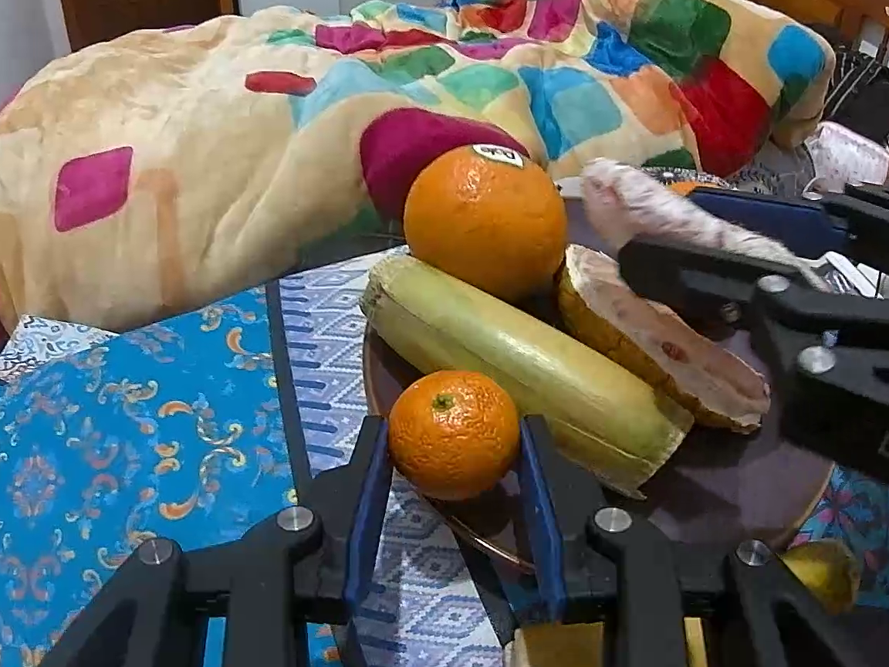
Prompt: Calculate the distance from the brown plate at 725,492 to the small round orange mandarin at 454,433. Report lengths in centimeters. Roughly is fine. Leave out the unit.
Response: 10

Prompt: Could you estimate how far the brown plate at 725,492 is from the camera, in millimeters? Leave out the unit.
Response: 137

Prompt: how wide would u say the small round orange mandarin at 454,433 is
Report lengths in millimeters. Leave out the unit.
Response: 31

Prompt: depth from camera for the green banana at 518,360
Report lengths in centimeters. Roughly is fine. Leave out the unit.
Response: 14

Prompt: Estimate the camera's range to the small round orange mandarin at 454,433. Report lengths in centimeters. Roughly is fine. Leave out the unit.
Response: 11

